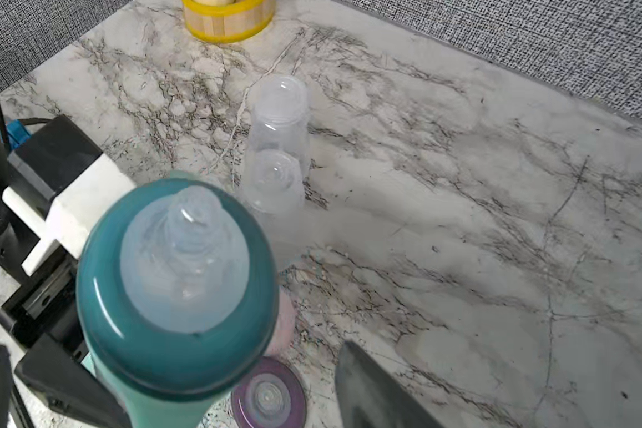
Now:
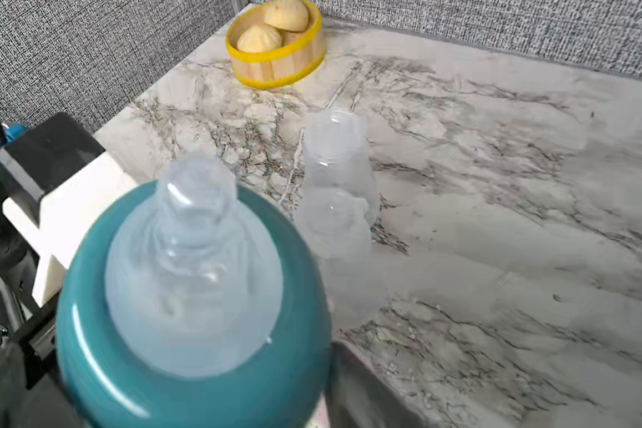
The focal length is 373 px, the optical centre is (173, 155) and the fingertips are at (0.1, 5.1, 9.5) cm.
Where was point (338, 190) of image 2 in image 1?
[281, 153]
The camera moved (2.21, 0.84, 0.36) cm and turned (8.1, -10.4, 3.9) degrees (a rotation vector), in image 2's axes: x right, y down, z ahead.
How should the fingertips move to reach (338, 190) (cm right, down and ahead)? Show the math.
Match in image 1: (281, 153)
Lens distortion: small
Corrected for the turn = (281, 153) rotated by (-8.1, 10.4, -3.9) degrees = (362, 198)
Parallax in x = 362 - 338 = 24 px
Pixels from centre = 362 - 173 = 189 px
Depth = (focal length · move right - pixels from centre · move ahead) / parallax = (373 · 2.21 - 189 · 0.36) / 24 = (824.33 - 68.04) / 24 = 756.29 / 24 = 31.5 cm
Right of the camera ≈ 13.9 cm
Down from the camera ≈ 2.7 cm
Offset = (right, down, depth) - fingertips = (13.9, 2.7, 31.5) - (0.1, 5.1, 9.5) = (13.8, -2.4, 22.0) cm
If I closed now, would that point be between the fingertips? no
